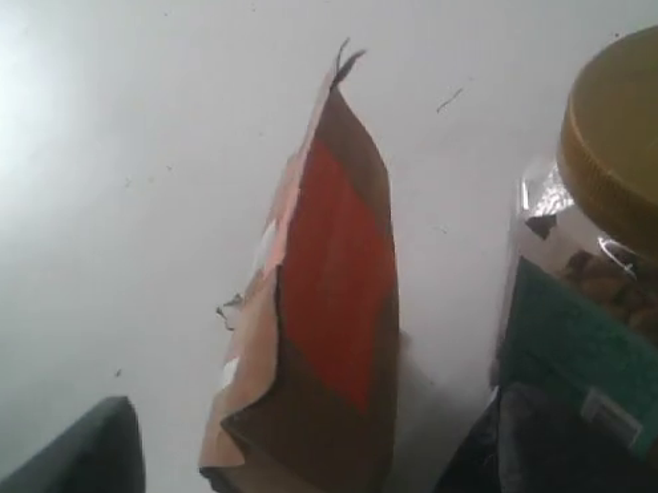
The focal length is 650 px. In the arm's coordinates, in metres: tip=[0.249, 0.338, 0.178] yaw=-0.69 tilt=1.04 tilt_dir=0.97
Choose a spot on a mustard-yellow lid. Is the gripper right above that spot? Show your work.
Mustard-yellow lid: pixel (654, 136)
Spot straight below the gripper: below the picture
Error right in the picture ~ 0.091 m
Error up in the picture ~ 0.089 m
Picture right, in the arm's axes = (cos(yaw), sin(yaw)) = (cos(-0.69), sin(-0.69)) = (0.771, -0.637)
Picture up, in the arm's axes = (-sin(yaw), cos(yaw)) = (0.637, 0.771)
Move = error right * picture right + error up * picture up = 0.091 * (0.771, -0.637) + 0.089 * (0.637, 0.771) = (0.127, 0.011) m
Goal = tip + move = (0.249, 0.338) + (0.127, 0.011) = (0.376, 0.349) m
Distance to move = sqrt(0.127**2 + 0.011**2) = 0.127 m
Lined up (within 0.02 m)? 0.127 >= 0.02, so no
